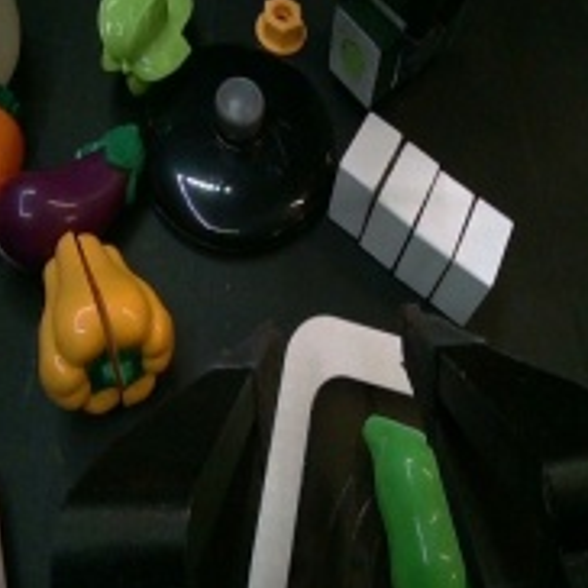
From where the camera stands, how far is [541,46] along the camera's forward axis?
15.02 inches

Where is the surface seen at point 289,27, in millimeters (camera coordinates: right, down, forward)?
(-3, -133, 332)

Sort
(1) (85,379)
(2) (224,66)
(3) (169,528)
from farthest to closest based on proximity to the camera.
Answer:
(2) (224,66) → (1) (85,379) → (3) (169,528)

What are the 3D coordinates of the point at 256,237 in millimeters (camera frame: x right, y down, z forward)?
(-20, -23, 275)

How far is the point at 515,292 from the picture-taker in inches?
11.88

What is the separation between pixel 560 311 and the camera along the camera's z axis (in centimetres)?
30.1

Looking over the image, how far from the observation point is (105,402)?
8.96 inches

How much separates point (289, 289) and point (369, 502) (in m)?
0.09

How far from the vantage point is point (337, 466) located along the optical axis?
0.797ft

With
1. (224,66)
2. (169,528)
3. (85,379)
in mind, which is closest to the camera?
(169,528)

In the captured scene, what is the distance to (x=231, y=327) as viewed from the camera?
0.27 metres

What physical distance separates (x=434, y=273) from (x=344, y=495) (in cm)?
9.9

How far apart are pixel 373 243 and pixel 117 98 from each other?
0.550 feet

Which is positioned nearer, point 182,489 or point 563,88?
point 182,489

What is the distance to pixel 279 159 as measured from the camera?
0.28 meters

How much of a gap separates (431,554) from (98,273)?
16.2 cm

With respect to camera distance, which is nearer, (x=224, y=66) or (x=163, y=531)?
(x=163, y=531)

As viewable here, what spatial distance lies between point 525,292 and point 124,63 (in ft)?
0.84

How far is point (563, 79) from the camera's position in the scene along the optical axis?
37.3 centimetres

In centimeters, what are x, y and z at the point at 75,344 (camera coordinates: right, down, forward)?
(-8.6, 1.5, 20.8)

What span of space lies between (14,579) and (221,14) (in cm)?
27.2

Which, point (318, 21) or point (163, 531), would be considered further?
point (318, 21)

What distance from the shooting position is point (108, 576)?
6.8 centimetres
